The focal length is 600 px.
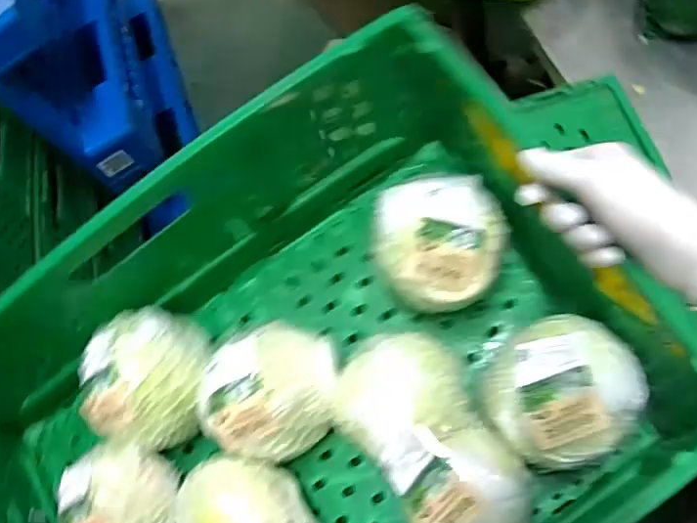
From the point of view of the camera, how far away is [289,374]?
48.1cm

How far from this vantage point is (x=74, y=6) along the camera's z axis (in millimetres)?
1392

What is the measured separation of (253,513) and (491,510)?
0.625 ft

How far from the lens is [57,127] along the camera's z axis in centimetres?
123.3

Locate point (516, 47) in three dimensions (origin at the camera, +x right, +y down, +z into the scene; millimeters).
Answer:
(416, -543, 1409)

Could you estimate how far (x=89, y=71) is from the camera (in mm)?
1281

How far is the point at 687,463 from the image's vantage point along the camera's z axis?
29.0 cm

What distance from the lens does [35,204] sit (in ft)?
3.932

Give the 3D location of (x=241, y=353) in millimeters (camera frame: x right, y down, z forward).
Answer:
(-88, 75, 487)

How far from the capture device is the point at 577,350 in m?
0.413

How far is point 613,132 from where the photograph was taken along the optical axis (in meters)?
0.631

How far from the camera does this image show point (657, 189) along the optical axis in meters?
0.319

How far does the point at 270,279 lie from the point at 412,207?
20.7 cm

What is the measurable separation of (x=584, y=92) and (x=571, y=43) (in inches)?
10.40

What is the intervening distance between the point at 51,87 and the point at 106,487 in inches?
42.83

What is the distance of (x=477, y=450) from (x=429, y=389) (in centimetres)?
6.0

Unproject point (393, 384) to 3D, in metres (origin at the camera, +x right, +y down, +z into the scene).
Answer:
(0.035, 0.093, 0.453)
